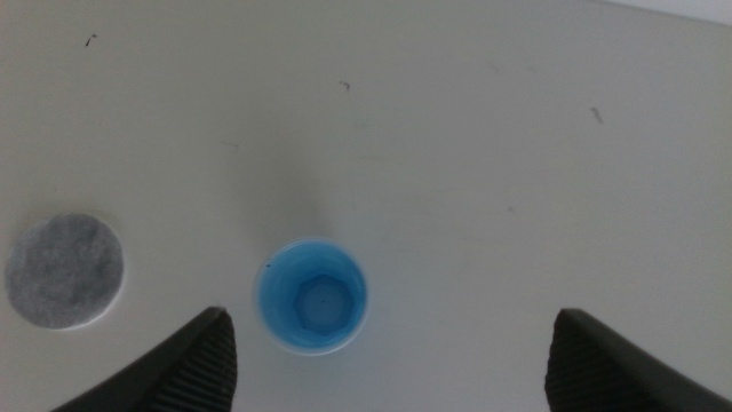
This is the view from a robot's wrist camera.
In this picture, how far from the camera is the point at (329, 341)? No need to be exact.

Close to 15 inches.

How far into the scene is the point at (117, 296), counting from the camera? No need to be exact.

Its depth is about 15 inches.

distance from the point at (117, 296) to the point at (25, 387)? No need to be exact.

Somewhere around 3 inches.

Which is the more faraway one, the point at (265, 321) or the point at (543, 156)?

Farther: the point at (543, 156)

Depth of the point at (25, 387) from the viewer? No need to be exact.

It's 15 inches away.

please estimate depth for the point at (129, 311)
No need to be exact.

That's 15 inches.

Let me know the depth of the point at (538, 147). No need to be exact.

Roughly 17 inches.

